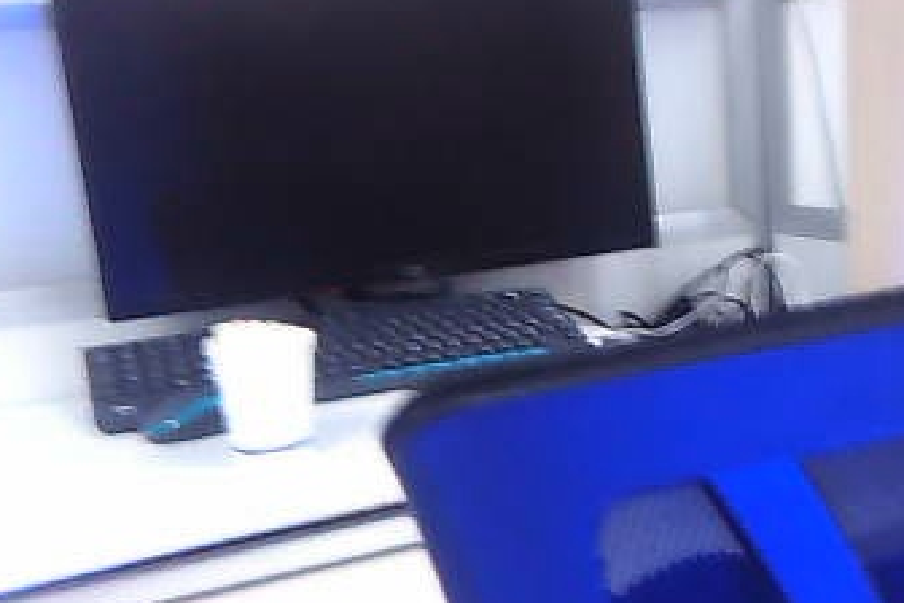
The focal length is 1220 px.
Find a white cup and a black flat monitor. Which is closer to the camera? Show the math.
White cup: at (262, 380), depth ~ 92.4 cm
Black flat monitor: at (348, 111), depth ~ 121.5 cm
Compare the depths: 92.4 < 121.5
Closer to the camera: white cup
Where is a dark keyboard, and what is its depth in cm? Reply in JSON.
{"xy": [359, 351], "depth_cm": 115.9}
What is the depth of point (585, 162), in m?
1.324
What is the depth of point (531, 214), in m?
1.309
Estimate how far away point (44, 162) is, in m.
1.217
